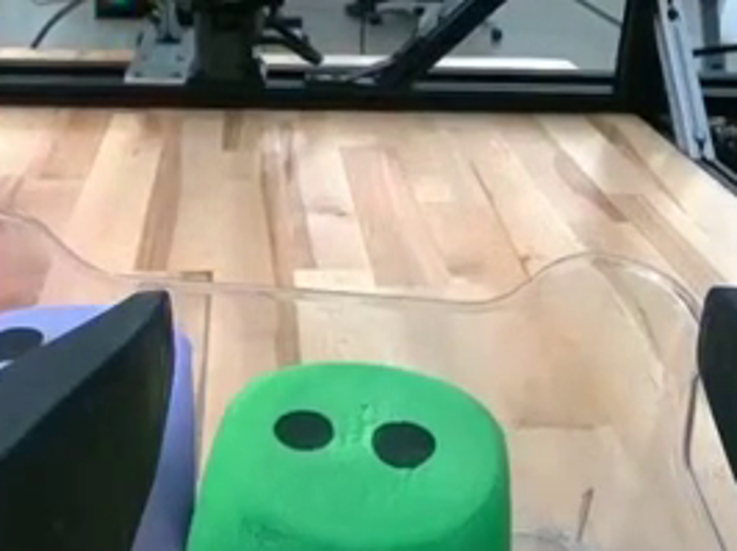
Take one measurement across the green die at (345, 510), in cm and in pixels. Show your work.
True span ≈ 7.5 cm
Edges: (198, 510), (508, 510)
Span in the image = 508 - 198 = 310 px
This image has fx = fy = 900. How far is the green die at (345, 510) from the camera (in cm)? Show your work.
Depth = focal length · true span / span in the image = 900 · 7.5 / 310 = 21.8 cm
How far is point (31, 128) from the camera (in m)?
0.702
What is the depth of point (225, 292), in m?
0.485
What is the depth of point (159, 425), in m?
0.099
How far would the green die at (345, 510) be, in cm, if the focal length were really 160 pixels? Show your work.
Depth = focal length · true span / span in the image = 160 · 7.5 / 310 = 3.9 cm
